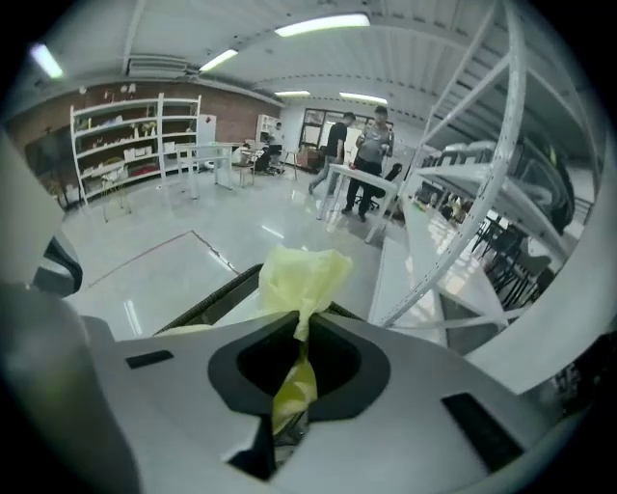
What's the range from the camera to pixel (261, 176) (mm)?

3376 millimetres

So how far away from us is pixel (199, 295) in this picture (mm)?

805 millimetres

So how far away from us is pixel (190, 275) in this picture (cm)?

90.3 centimetres

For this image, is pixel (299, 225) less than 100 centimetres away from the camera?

No

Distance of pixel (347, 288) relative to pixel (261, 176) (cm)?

336.9 centimetres

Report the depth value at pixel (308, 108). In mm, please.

4137 millimetres

